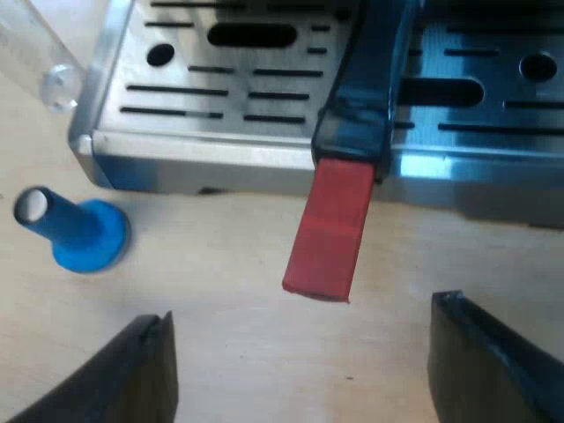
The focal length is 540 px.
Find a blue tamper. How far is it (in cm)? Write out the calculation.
Position in the image: (86, 233)
Edge pixels: (15, 219), (126, 245)
Size in pixels = √((126 - 15)² + (245 - 219)²) = 114 px
Real size ≈ 7.1 cm
Depth = focal length · real size / size in pixels = 540 · 7.1 / 114 = 33.6 cm
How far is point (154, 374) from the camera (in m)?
0.102
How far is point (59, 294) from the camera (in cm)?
35.8
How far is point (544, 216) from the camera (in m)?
0.299
